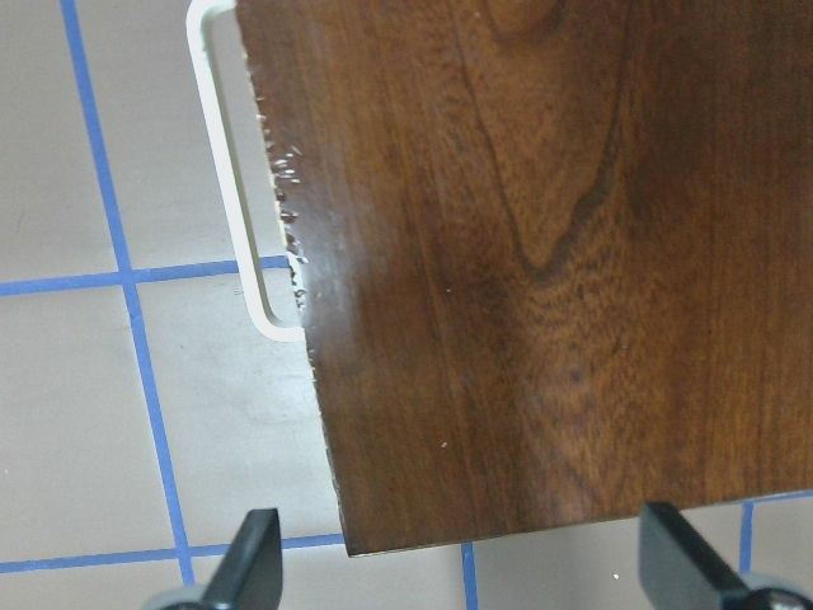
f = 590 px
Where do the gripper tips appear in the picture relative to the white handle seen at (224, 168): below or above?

below

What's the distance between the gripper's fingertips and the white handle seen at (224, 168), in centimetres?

20.2 cm

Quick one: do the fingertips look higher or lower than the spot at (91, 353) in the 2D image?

lower

